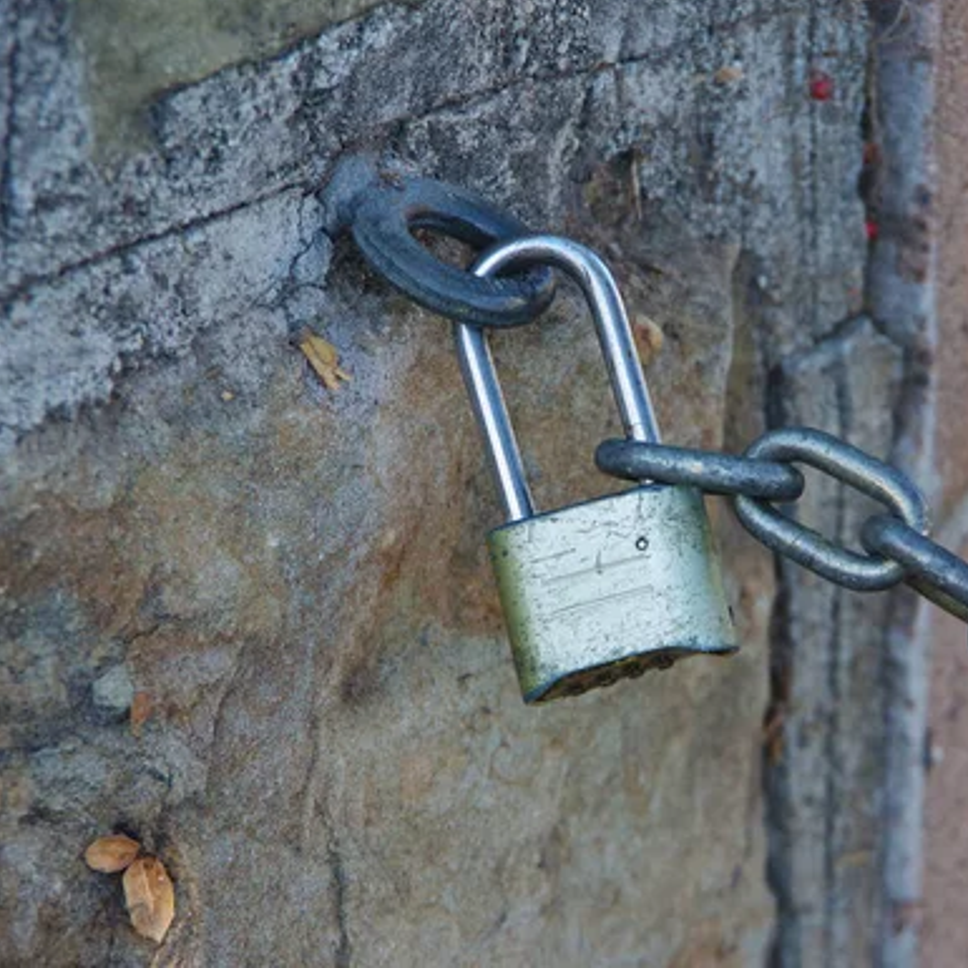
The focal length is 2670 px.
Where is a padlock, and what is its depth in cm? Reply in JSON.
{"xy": [602, 544], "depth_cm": 60.9}
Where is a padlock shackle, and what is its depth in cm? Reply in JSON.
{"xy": [609, 350], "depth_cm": 62.4}
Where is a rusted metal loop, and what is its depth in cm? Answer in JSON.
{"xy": [421, 267], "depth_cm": 60.3}
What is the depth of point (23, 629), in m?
0.586
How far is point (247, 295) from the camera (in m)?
0.609
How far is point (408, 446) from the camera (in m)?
0.646
